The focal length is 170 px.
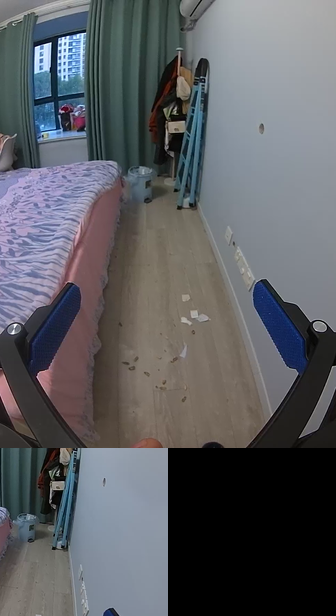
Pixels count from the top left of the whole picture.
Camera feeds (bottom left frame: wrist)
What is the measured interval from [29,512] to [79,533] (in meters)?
1.329

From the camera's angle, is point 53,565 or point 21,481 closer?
point 53,565

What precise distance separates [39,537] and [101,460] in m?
1.487

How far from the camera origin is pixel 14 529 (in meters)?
2.206

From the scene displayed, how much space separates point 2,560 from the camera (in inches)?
58.55

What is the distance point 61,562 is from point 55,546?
282 mm

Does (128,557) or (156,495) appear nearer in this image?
(156,495)

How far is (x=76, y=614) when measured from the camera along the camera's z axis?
1.024 m

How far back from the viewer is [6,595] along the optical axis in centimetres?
109.7

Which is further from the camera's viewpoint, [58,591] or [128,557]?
[58,591]

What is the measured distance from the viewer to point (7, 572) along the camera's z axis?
134.8cm

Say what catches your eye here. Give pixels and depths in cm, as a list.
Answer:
- liner (21, 523): 185.4 cm
- pale blue wall (158, 524): 37.5 cm

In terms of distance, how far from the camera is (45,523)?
8.582ft

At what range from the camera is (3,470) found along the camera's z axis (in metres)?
2.037

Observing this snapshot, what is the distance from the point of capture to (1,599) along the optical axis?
3.412 feet

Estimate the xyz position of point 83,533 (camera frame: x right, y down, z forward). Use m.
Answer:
(-0.005, 0.011, 1.245)

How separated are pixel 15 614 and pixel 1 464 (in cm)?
199.4

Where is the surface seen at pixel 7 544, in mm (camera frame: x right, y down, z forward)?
(-852, 124, 1668)
